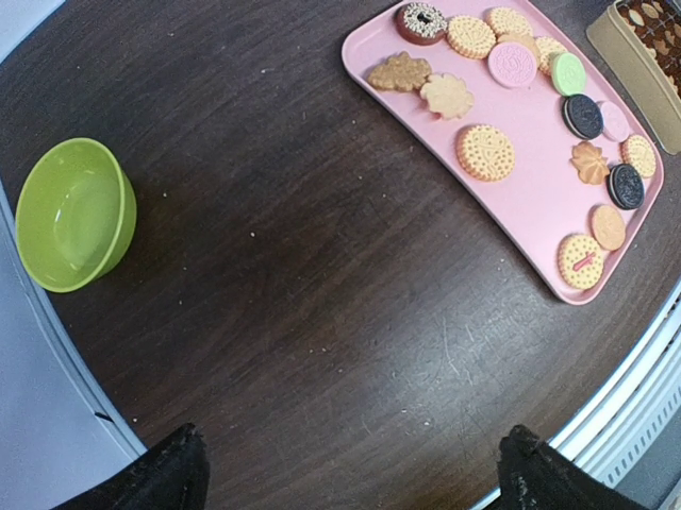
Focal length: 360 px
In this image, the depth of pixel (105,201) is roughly 9.6 in.
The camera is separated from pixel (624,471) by 10.6 in.
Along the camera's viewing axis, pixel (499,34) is 10.6 in out.
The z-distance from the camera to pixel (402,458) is 10.2 in.
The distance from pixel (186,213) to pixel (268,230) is 2.7 in.
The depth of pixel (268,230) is 10.2 in.
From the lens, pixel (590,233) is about 10.8 in away.
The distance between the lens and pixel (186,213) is 10.1 in.
